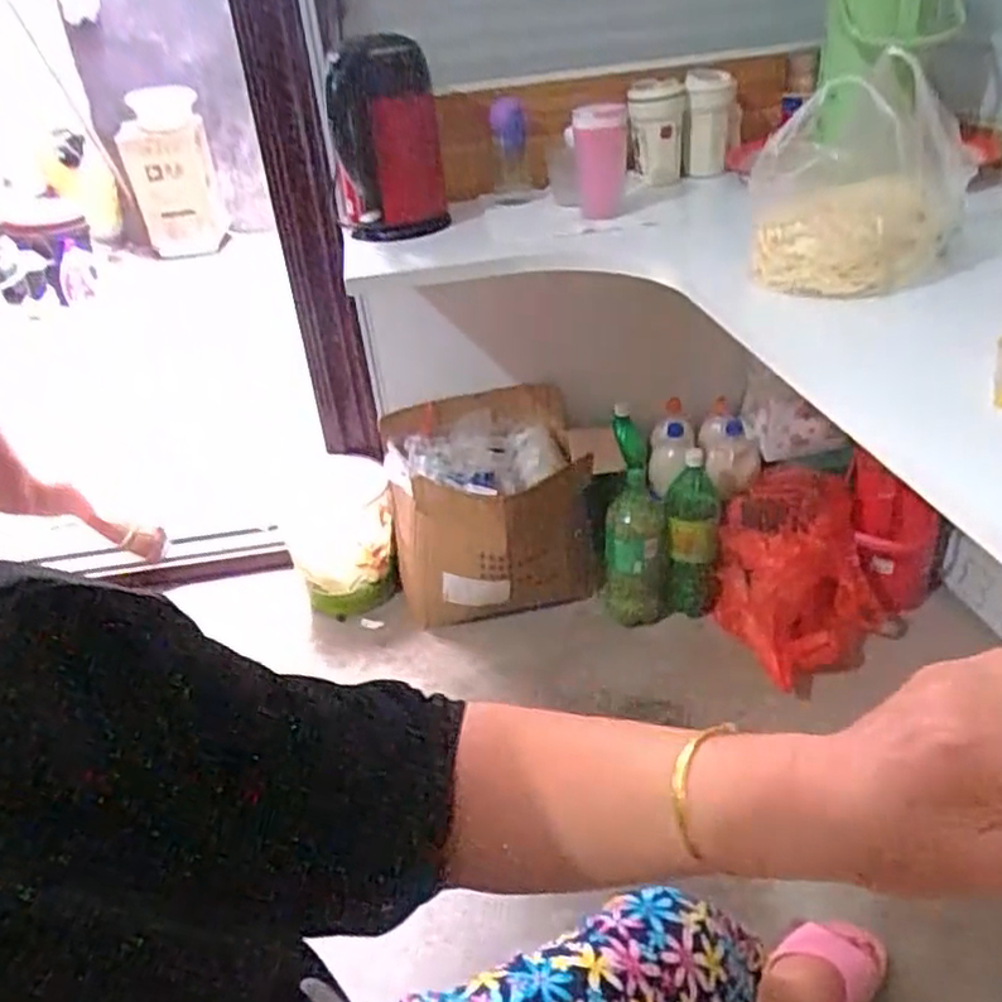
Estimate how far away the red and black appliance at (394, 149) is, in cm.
124.5
